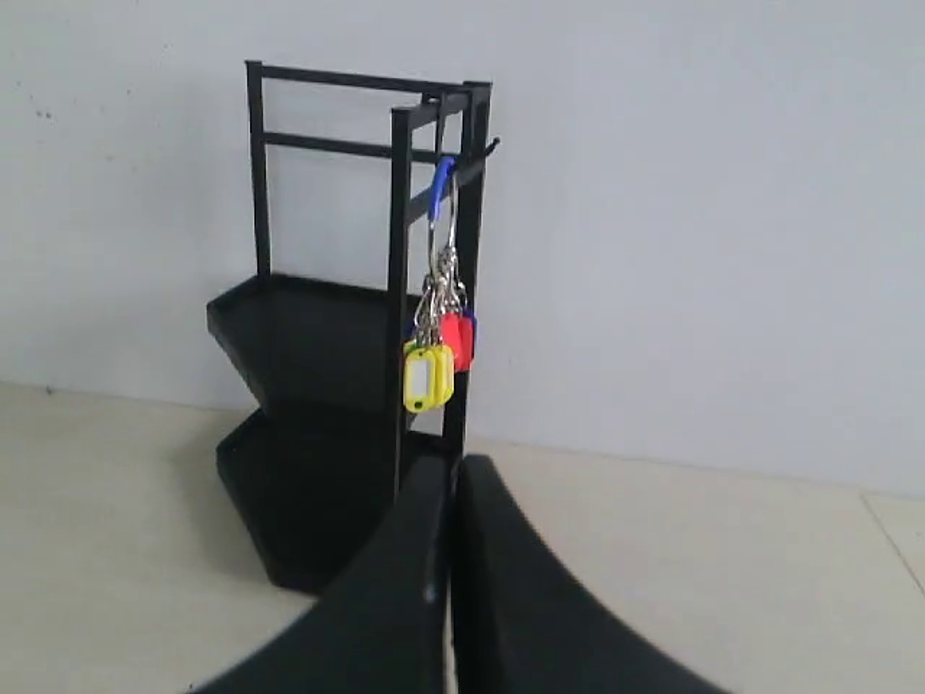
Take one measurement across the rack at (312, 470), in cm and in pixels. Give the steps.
Actual size ≈ 44.8 cm
Edges: (312, 593), (367, 75)
Size in the image = √((367 − 312)² + (593 − 75)²) = 521 px
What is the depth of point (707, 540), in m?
0.667
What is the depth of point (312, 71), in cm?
65.7
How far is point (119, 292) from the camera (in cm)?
79.4
